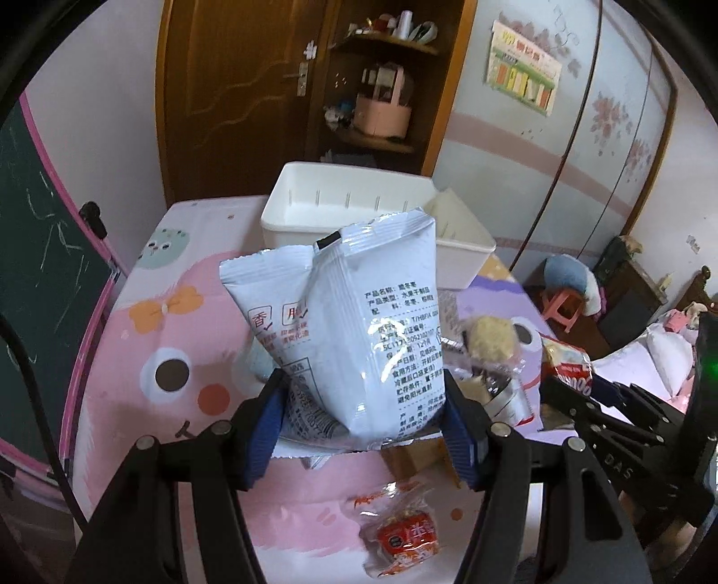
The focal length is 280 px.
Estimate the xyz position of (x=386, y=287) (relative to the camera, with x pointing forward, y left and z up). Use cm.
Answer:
(9.2, -1.0, 0.6)

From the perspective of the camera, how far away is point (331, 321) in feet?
0.28

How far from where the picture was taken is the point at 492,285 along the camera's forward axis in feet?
1.42

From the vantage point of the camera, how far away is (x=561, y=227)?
51.64 inches

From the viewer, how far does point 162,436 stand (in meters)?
0.19

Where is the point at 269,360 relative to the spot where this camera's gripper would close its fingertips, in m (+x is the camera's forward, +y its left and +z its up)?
(0.111, 0.080, -0.016)

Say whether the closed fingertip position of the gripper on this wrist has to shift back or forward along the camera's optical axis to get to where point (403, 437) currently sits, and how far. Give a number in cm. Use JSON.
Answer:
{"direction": "back", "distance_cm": 4.6}

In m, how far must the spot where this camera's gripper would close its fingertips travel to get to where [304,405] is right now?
0.04

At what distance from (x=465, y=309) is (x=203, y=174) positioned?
5.144 feet

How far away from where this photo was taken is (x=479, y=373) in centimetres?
28.2

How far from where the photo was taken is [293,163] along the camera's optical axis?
1.487ft

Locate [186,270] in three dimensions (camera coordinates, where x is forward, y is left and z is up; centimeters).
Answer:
(34.5, 24.9, 5.0)

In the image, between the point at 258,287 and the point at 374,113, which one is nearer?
the point at 258,287

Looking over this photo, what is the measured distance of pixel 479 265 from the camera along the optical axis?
362mm

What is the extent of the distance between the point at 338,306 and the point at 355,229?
0.117 ft

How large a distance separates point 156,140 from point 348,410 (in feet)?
5.58

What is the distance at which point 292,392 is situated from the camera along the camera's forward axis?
3.87 inches

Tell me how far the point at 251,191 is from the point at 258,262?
161.0cm

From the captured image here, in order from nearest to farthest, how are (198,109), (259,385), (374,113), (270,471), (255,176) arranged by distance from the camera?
1. (270,471)
2. (259,385)
3. (374,113)
4. (198,109)
5. (255,176)

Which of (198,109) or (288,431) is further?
(198,109)

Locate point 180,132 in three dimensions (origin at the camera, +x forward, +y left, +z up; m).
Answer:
(1.055, 0.960, 0.935)

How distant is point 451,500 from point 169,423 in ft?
0.90

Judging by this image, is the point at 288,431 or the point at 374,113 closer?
the point at 288,431

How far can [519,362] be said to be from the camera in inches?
10.73

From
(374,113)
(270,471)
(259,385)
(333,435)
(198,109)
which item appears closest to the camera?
(333,435)

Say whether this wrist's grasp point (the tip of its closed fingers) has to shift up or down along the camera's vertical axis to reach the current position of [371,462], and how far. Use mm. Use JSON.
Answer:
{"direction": "down", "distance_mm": 105}

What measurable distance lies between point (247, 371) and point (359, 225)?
0.706 feet
